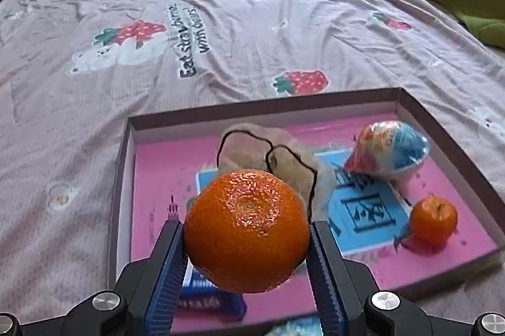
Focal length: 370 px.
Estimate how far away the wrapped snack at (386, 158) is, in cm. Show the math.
True span ≈ 5.0 cm
Endpoints: (380, 179), (397, 121)
Span in the image = sqrt((397 - 380)^2 + (179 - 121)^2) = 60 px
Depth = focal length * true span / span in the image = 370 * 5.0 / 60 = 30.8 cm
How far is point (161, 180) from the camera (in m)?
0.323
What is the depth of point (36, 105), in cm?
40.7
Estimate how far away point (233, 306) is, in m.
0.211
